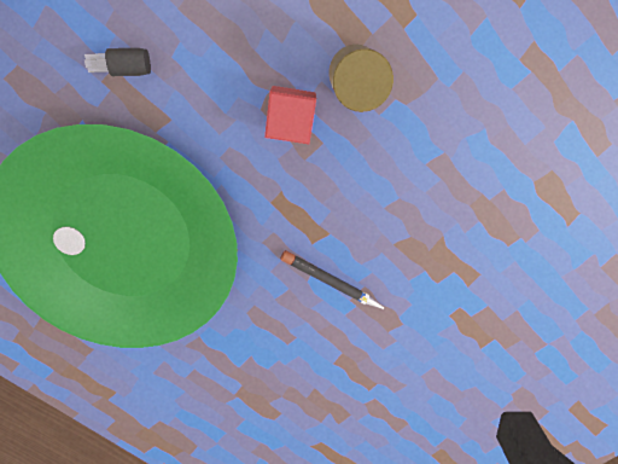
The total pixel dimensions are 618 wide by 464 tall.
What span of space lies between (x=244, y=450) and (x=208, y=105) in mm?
356

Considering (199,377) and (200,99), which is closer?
(200,99)

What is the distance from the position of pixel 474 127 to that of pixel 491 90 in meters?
0.028

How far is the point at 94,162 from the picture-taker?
34.6 centimetres

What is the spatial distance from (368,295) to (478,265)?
0.097 meters

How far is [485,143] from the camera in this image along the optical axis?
0.350 metres

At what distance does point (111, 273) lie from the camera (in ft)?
1.285

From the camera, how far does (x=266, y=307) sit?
0.412m

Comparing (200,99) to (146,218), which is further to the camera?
(146,218)

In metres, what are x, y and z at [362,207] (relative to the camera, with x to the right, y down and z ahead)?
(0.043, -0.020, 0.372)

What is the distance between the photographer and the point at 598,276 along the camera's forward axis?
0.400 metres

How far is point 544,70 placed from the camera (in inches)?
12.94

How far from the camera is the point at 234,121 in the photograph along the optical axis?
342 millimetres

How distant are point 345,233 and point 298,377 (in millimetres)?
159

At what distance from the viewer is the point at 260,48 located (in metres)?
0.322

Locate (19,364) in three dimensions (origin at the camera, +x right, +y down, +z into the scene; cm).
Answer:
(-27.4, 12.5, 43.7)

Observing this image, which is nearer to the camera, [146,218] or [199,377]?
[146,218]
